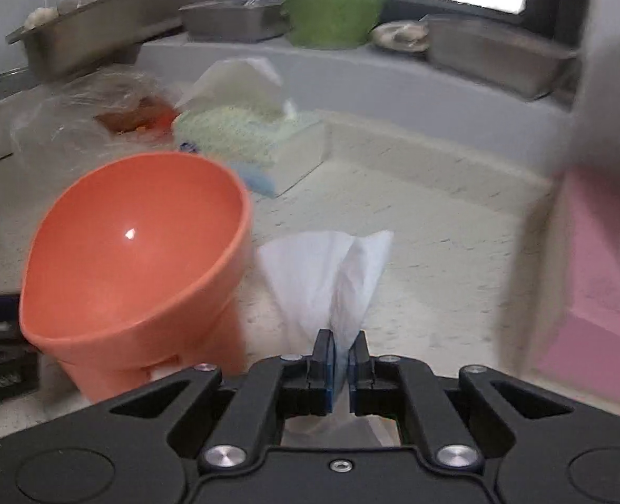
Next: point 265,322 or point 604,339, which is closer to the camera? Use a full sentence. In the depth comparison of point 265,322 and point 604,339, the closer one is point 604,339.
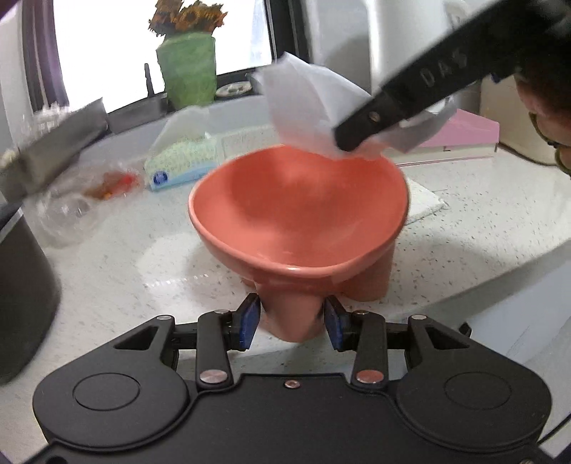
Next: point 212,307 or point 152,188, which is closer to the camera? Use a full sentence. In the depth comparison of point 212,307 and point 152,188, the closer one is point 212,307.
